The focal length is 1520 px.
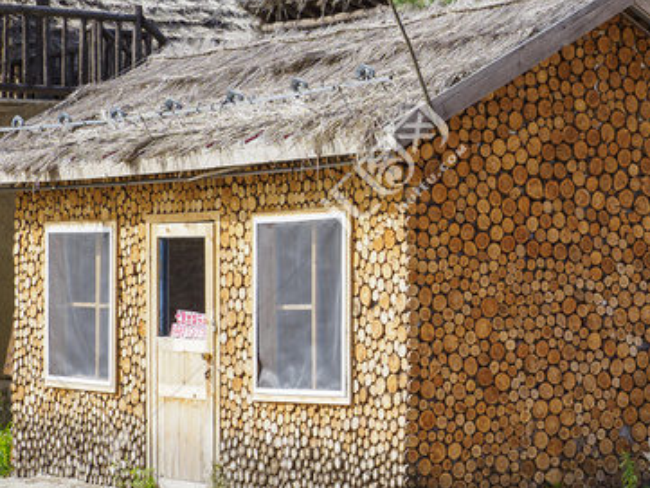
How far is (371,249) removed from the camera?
30.0 feet

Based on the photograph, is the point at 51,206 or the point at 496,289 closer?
the point at 496,289

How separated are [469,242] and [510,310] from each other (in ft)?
1.73

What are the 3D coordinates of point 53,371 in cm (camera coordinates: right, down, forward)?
(-213, 100, 1210)

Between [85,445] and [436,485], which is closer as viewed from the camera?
[436,485]

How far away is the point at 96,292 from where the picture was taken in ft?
37.9

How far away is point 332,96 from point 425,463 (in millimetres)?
2413

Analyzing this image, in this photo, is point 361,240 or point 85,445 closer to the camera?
point 361,240

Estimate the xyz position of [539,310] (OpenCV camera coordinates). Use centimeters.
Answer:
(134, 41, 945)

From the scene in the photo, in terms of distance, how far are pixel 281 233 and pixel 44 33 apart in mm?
6191

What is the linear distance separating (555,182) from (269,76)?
8.75ft

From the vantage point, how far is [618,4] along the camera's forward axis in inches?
373

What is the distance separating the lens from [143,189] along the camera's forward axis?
11.1 metres

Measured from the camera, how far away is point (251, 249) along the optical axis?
1012cm

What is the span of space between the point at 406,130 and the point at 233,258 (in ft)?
7.24

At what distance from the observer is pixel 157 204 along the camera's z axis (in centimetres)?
1098

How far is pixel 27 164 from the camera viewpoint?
1157cm

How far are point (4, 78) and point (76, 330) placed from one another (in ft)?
15.0

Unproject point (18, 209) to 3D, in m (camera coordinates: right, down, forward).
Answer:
(-2.50, -0.28, 12.55)

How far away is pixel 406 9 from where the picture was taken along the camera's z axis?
12.2 meters

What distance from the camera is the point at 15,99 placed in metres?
14.9
